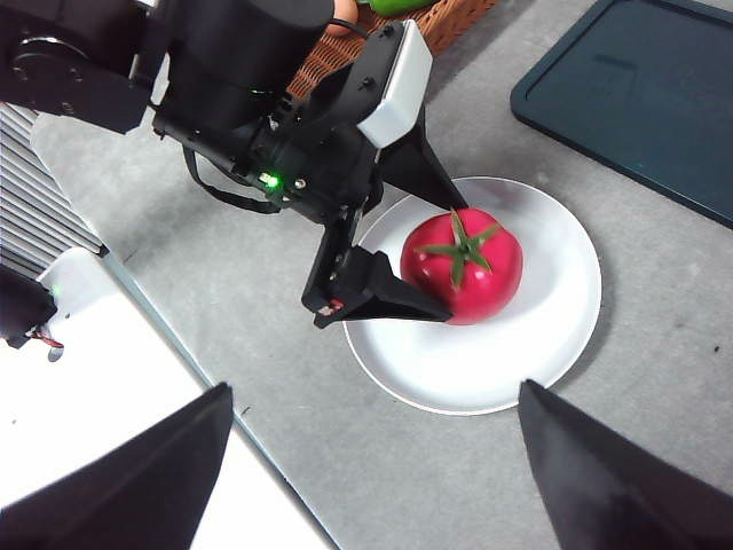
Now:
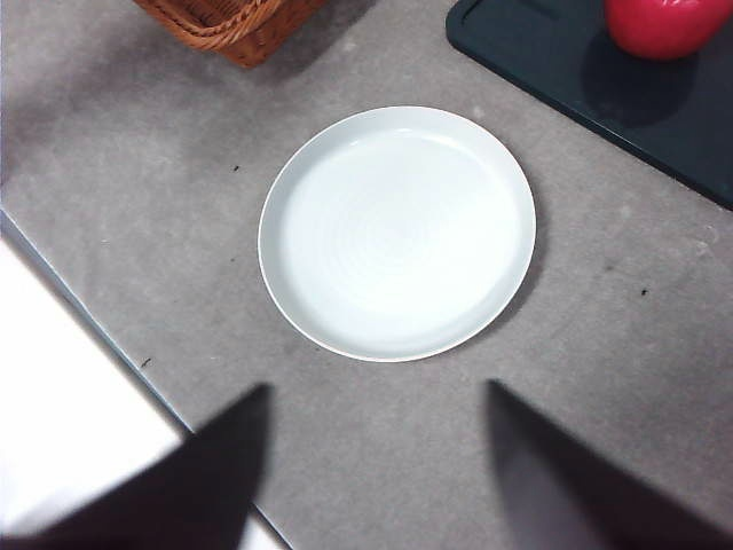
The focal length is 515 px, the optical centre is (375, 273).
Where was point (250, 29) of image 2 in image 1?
hidden
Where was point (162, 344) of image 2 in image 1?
[259, 394]
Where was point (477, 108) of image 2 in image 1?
[541, 174]
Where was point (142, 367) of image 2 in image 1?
[242, 414]
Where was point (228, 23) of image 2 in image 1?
hidden
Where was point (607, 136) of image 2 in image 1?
[672, 196]
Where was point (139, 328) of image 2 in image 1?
[240, 379]
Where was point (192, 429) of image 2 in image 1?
[284, 472]
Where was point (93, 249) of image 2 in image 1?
[204, 310]
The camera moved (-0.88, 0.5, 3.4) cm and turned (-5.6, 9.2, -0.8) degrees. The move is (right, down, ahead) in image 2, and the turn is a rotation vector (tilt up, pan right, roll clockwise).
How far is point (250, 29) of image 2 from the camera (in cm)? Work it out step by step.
Same point in image 1: hidden, so can't triangulate
Depth by eye ≈ 37.7 cm
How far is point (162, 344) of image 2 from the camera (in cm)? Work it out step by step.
Same point in image 1: (259, 394)
Lens distortion: small
Without the rotation = (259, 394) rotated by (5.6, -9.2, 0.8) degrees = (170, 344)
Shift in x = 170 - 162 = 8 px, too small to triangulate
Depth by eye ≈ 36.5 cm
